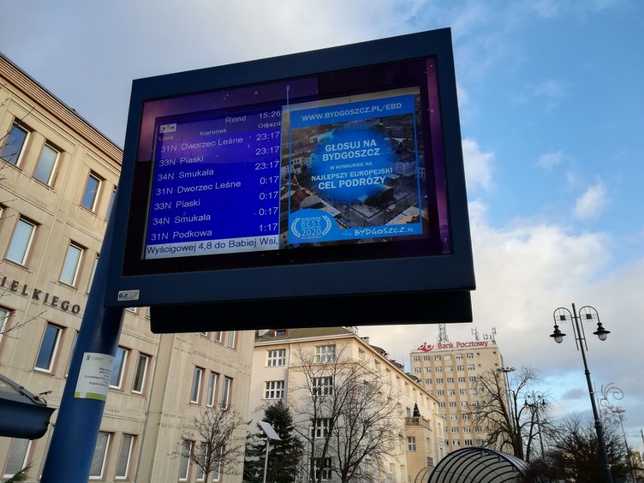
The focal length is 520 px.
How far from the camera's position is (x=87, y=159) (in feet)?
74.7

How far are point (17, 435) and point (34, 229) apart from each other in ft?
58.5

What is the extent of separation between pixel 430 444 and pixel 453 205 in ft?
236

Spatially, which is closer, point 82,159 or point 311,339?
point 82,159

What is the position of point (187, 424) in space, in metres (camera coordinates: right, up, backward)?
(-6.95, -9.48, -26.84)

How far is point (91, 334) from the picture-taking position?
5.77 meters

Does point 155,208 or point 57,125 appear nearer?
point 155,208

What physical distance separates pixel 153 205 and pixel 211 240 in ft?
2.93

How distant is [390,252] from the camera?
4848mm

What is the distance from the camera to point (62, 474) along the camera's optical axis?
520 centimetres

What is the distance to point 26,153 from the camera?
784 inches

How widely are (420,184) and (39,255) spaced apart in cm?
1900

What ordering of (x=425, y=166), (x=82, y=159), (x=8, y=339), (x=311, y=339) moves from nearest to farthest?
(x=425, y=166) < (x=8, y=339) < (x=82, y=159) < (x=311, y=339)

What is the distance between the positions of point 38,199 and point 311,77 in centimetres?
1805

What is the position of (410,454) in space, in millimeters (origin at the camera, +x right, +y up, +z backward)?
(11222, -27164, -66000)

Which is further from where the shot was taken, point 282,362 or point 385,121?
point 282,362

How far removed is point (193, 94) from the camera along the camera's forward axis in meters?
6.12

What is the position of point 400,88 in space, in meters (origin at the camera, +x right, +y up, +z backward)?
(0.84, 1.62, -5.48)

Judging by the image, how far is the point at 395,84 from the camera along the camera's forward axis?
551cm

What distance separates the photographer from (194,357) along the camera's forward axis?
28125mm

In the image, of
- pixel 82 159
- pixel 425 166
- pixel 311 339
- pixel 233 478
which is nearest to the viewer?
pixel 425 166

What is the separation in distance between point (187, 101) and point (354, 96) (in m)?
2.02

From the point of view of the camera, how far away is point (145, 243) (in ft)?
18.3
